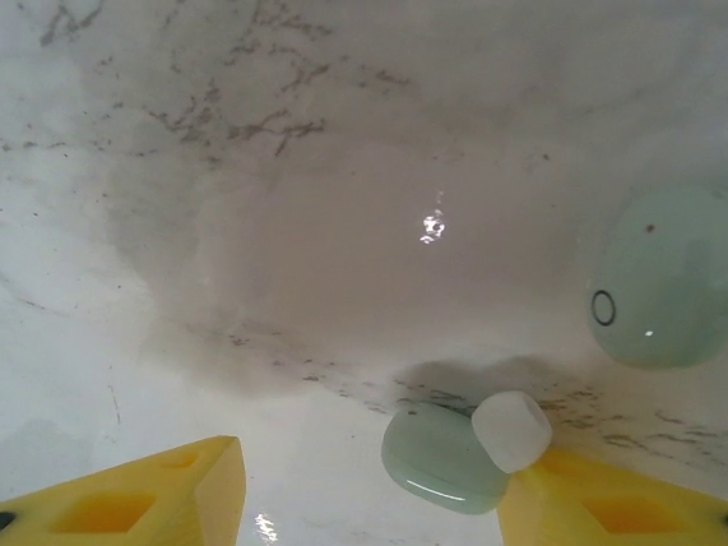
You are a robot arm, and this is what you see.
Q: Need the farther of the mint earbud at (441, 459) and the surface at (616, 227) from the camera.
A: The mint earbud at (441, 459), by depth.
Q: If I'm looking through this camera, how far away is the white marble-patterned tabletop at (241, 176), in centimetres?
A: I'd say 7.2 centimetres.
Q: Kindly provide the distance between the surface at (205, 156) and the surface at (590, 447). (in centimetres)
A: roughly 7.7 centimetres
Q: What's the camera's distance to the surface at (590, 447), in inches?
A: Around 3.3 inches.
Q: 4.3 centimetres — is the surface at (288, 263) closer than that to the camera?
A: No
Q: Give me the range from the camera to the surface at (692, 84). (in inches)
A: About 2.0 inches from the camera.
